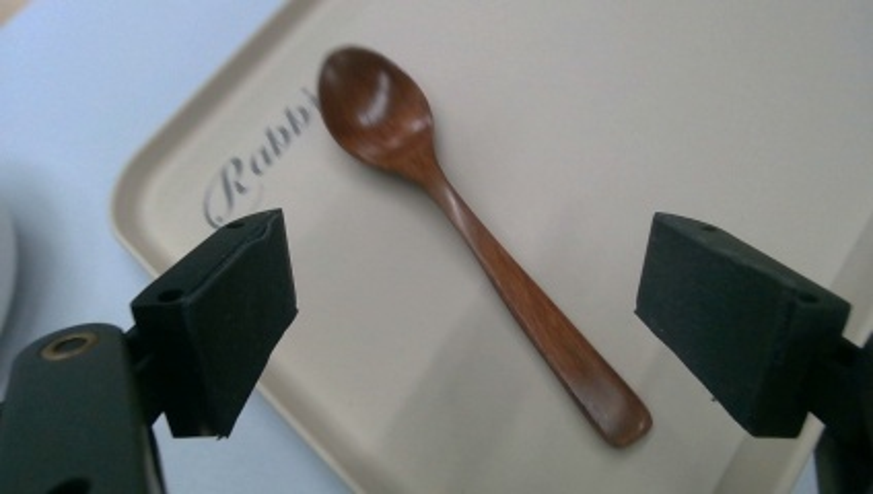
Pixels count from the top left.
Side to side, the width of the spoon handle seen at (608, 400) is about 1.4 cm.
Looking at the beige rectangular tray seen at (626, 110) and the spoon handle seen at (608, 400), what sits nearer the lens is the spoon handle.
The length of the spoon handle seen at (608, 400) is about 11.0 cm.
